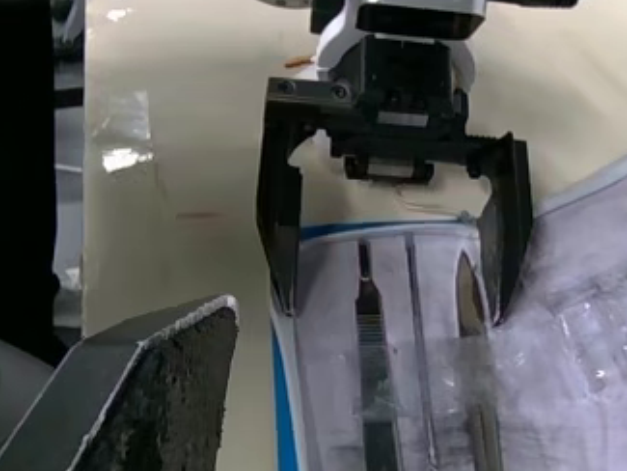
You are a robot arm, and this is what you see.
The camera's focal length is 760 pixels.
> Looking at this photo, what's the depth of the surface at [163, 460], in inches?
~3.0 inches
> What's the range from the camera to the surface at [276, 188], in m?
~0.283 meters
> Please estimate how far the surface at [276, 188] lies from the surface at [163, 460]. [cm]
~21.0 centimeters
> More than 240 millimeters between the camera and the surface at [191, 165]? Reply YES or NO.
YES
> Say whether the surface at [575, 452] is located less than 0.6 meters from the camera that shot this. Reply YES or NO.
YES
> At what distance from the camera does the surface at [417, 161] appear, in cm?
~34.5 centimeters
